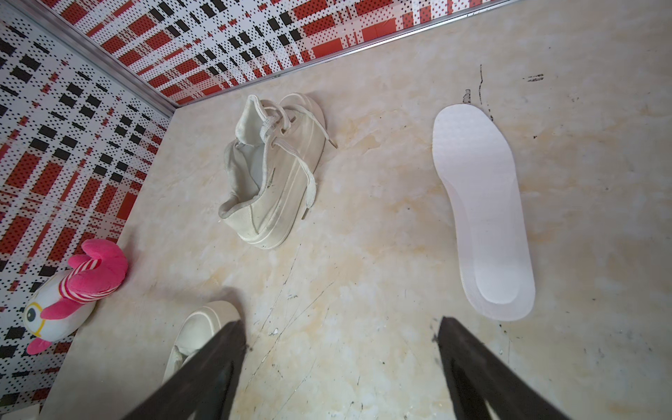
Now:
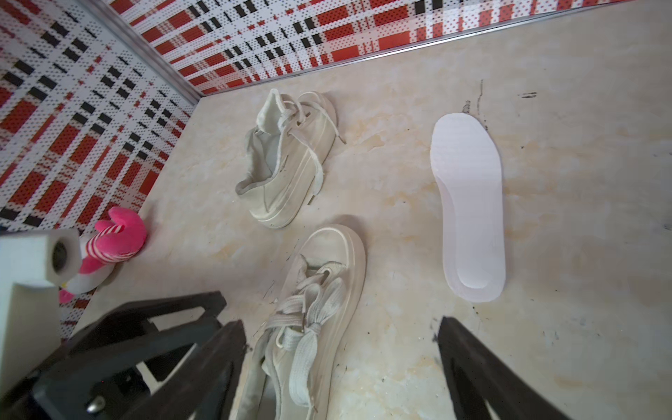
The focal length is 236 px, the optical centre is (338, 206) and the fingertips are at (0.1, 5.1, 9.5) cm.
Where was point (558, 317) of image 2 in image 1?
[600, 331]
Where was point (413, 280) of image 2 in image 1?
[428, 298]
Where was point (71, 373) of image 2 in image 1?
out of view
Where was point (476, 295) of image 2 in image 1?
[504, 312]
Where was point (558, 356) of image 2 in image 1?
[605, 377]
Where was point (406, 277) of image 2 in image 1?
[420, 295]
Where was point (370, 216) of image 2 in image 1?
[372, 227]
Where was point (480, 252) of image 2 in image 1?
[501, 261]
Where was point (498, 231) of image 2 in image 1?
[520, 235]
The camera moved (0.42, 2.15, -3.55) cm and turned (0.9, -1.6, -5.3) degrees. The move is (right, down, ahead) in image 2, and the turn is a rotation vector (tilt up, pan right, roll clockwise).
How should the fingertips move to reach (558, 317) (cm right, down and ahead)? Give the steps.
Same point in image 1: (600, 331)
Lens distortion: small
Corrected for the turn = (600, 331) rotated by (-0.9, 1.6, 5.3) degrees = (604, 365)
Disparity in y = 365 - 317 = 48 px
Pixels from centre = 365 - 206 = 159 px
Depth = (focal length * move down - pixels from centre * move ahead) / disparity = (236 * 2.15 - 159 * (-3.55)) / 48 = (507.4 - (-564.45)) / 48 = 1071.85 / 48 = 22.3 cm
Right of the camera: about 20.9 cm
Down from the camera: about 9.9 cm
Offset = (right, down, depth) - fingertips = (20.9, 9.9, 22.3) - (0.1, 5.1, 9.5) = (20.8, 4.8, 12.8) cm
Between the fingers? no
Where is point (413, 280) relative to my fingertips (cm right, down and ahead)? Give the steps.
Same point in image 1: (428, 298)
Lens distortion: small
Corrected for the turn = (428, 298) rotated by (-0.9, 1.6, 5.3) degrees = (427, 312)
Disparity in y = 312 - 280 = 32 px
Pixels from centre = 312 - 206 = 106 px
Depth = (focal length * move down - pixels from centre * move ahead) / disparity = (236 * 2.15 - 106 * (-3.55)) / 32 = (507.4 - (-376.3)) / 32 = 883.7 / 32 = 27.6 cm
Right of the camera: about 8.8 cm
Down from the camera: about 8.0 cm
Offset = (right, down, depth) - fingertips = (8.8, 8.0, 27.6) - (0.1, 5.1, 9.5) = (8.7, 2.9, 18.1) cm
Between the fingers? no
